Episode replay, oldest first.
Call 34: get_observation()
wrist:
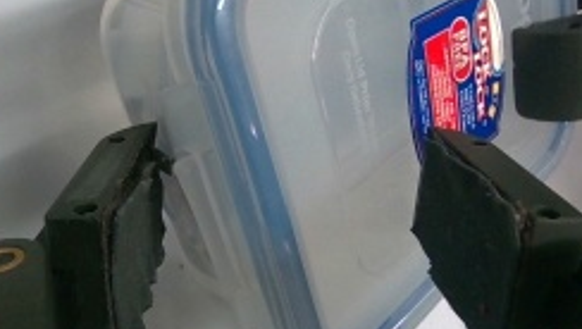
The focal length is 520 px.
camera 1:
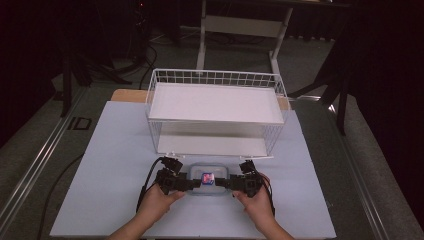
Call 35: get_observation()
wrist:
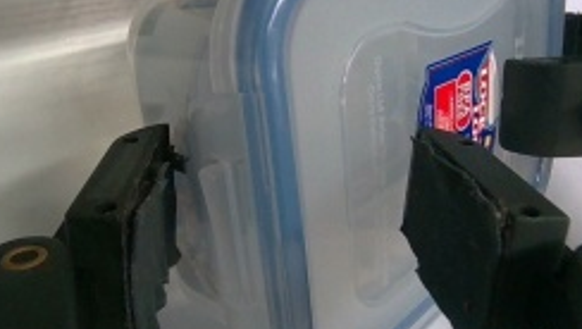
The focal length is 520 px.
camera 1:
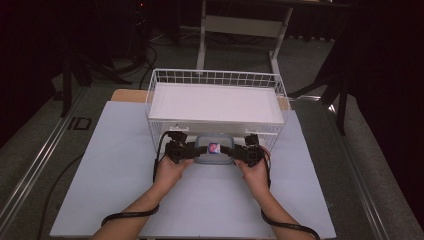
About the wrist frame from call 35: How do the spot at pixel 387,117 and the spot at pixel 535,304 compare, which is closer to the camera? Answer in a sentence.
Between the spot at pixel 387,117 and the spot at pixel 535,304, the one closer to the camera is the spot at pixel 535,304.
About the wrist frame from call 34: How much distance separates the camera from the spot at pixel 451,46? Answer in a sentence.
The spot at pixel 451,46 lies at roughly 5.0 inches from the camera.
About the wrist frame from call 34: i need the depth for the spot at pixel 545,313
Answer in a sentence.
The distance from the camera to the spot at pixel 545,313 is 3.0 inches.
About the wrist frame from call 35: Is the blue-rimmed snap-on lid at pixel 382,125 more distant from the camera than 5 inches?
Nope.
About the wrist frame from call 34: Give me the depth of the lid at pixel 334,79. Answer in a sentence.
The estimated depth of the lid at pixel 334,79 from the camera is 3.8 inches.
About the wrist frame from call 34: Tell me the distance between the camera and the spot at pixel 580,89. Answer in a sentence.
Looking through the camera, the spot at pixel 580,89 is about 4.8 inches away.
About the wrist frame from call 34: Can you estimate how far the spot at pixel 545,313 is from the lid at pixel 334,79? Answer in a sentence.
The straight-line distance between the lid at pixel 334,79 and the spot at pixel 545,313 is 2.0 inches.
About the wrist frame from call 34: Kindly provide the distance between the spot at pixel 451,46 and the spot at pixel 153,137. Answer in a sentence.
In the real scene, the spot at pixel 451,46 and the spot at pixel 153,137 are separated by 2.9 inches, point to point.
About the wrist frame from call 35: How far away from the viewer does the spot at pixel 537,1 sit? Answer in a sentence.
The spot at pixel 537,1 has a depth from the camera of 6.3 inches.
